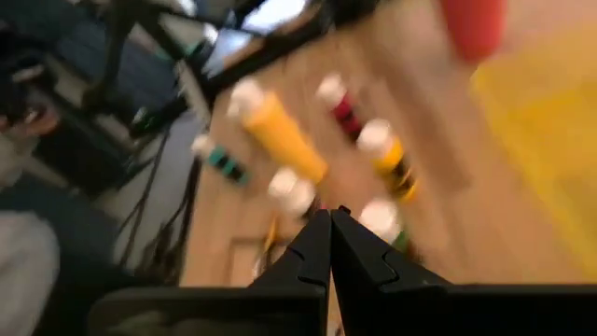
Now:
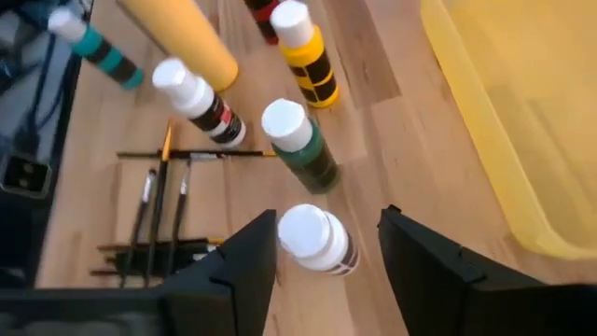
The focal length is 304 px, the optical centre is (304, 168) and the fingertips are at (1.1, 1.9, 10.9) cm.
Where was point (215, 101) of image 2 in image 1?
[315, 198]
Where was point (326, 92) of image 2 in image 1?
[406, 188]
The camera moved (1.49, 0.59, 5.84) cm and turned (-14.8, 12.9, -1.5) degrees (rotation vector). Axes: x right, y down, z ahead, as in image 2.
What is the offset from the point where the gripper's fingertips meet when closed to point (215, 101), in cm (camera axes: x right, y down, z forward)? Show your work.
Same point in image 1: (315, 198)
Lens distortion: small
Without the rotation = (315, 198) rotated by (14.8, -12.9, 1.5) degrees = (246, 118)
Disparity in x = 246 - 215 = 31 px
Pixels from centre = 246 - 304 = -58 px
Depth = (focal length · move right - pixels from centre · move ahead) / disparity = (304 · 1.49 - (-58) · 5.84) / 31 = (452.96 - (-338.72)) / 31 = 791.68 / 31 = 25.5 cm
Right of the camera ≈ -7.6 cm
Down from the camera ≈ -5.7 cm
From the fingertips = (right, down, depth) - fingertips = (-7.6, -5.7, 25.5) - (1.1, 1.9, 10.9) = (-8.7, -7.6, 14.6) cm
Between the fingers? no
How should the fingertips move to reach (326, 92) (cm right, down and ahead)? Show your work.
Same point in image 1: (406, 188)
Lens distortion: small
Without the rotation = (406, 188) rotated by (14.8, -12.9, 1.5) degrees = (335, 111)
Disparity in y = 111 - 92 = 19 px
Pixels from centre = 111 - 168 = -57 px
Depth = (focal length · move down - pixels from centre · move ahead) / disparity = (304 · 0.59 - (-57) · 5.84) / 19 = (179.36 - (-332.88)) / 19 = 512.24 / 19 = 27.0 cm
Right of the camera = (x - centre x) · depth / focal length = (326 - 304) · 27.0 / 304 = 2.0 cm
Down from the camera = (y - centre y) · depth / focal length = (92 - 168) · 27.0 / 304 = -6.8 cm
From the fingertips = (right, down, depth) - fingertips = (2.0, -6.8, 27.0) - (1.1, 1.9, 10.9) = (0.9, -8.7, 16.1) cm
Between the fingers? no
